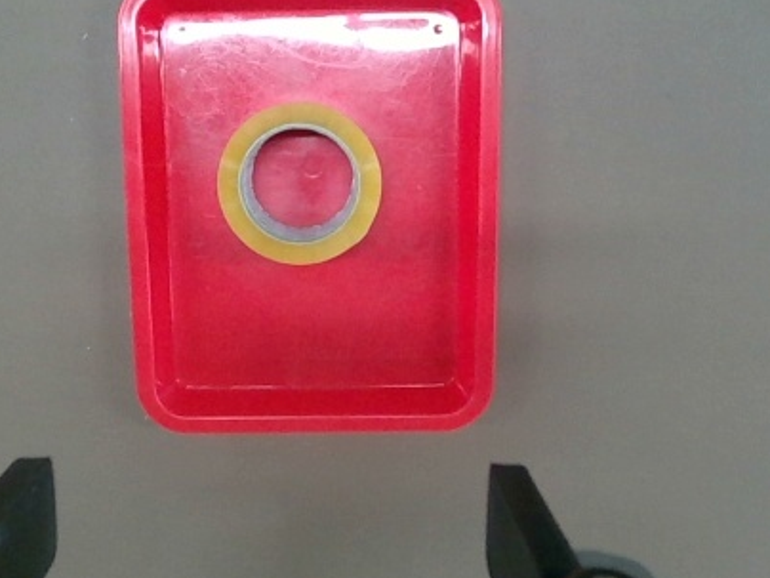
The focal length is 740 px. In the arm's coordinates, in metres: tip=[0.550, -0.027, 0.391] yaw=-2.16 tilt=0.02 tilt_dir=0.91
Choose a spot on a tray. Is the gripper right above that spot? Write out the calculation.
Tray: pixel (302, 342)
Spot straight below the gripper: (315, 242)
Gap right in the picture ~ -0.012 m
Gap up in the picture ~ -0.086 m
Picture right, in the arm's axes = (cos(yaw), sin(yaw)) = (cos(-2.16), sin(-2.16)) = (-0.556, -0.831)
Picture up, in the arm's axes = (-sin(yaw), cos(yaw)) = (0.831, -0.556)
Move = gap right * picture right + gap up * picture up = -0.012 * (-0.556, -0.831) + (-0.086) * (0.831, -0.556) = (-0.065, 0.058) m
Target = tip + move = (0.550, -0.027) + (-0.065, 0.058) = (0.485, 0.031) m
Length of the move = sqrt((-0.065)**2 + 0.058**2) = 0.087 m
Lined up (within 0.02 m)? 0.087 >= 0.02, so no
